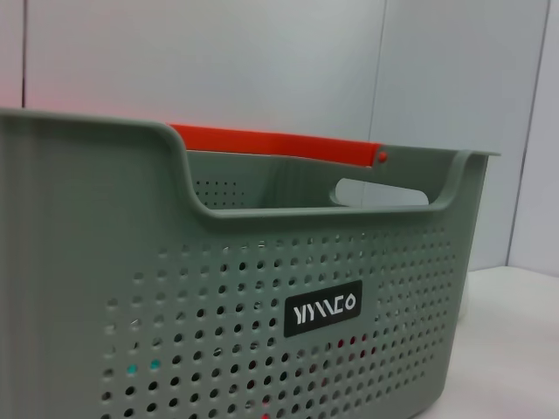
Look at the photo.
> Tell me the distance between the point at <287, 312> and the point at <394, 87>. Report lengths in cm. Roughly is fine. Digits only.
47
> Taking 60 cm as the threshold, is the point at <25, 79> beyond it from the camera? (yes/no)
No.
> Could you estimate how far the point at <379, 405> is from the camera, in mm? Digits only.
339
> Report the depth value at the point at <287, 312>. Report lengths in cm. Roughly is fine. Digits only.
27
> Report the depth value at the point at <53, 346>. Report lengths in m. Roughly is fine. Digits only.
0.21
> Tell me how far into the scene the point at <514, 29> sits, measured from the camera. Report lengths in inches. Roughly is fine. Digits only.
31
